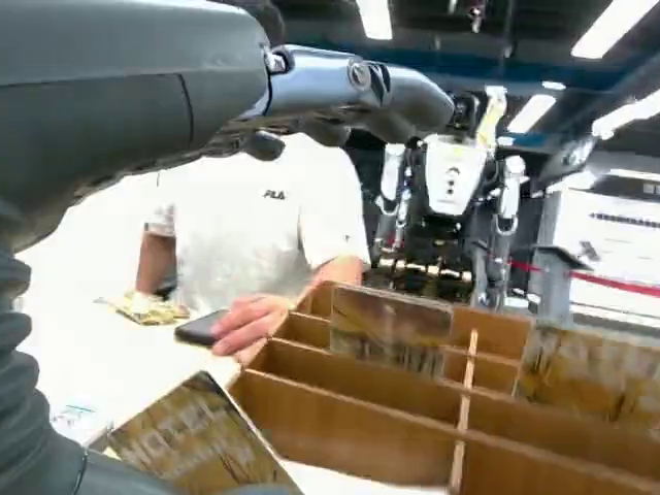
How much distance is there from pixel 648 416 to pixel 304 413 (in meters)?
0.13

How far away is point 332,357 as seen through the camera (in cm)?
18.8

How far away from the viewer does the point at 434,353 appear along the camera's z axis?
0.578 feet

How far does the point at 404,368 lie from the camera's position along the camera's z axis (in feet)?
0.59

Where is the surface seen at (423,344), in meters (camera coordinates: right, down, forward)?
(0.038, 0.039, 0.177)

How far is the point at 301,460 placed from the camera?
0.17 m

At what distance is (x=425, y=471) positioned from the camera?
162 mm

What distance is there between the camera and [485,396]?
174 mm

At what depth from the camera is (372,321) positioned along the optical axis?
7.10 inches

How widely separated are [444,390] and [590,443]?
0.185 feet

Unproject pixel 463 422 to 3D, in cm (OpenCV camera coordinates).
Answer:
(5.1, 6.6, 16.5)

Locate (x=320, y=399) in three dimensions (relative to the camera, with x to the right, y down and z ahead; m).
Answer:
(-0.004, 0.060, 0.172)

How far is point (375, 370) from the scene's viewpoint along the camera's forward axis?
18.4 centimetres

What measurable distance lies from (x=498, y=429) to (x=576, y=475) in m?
0.03

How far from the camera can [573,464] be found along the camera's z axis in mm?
153

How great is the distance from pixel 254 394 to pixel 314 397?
0.03 meters
